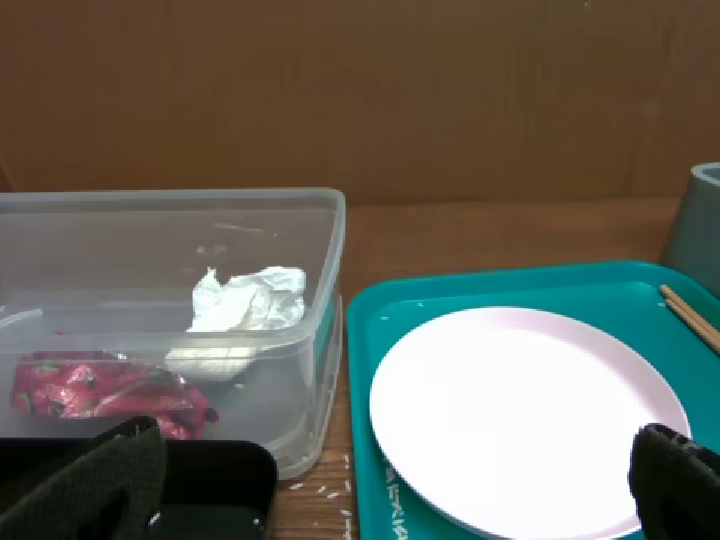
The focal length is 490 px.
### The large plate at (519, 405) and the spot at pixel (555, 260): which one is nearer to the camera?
large plate at (519, 405)

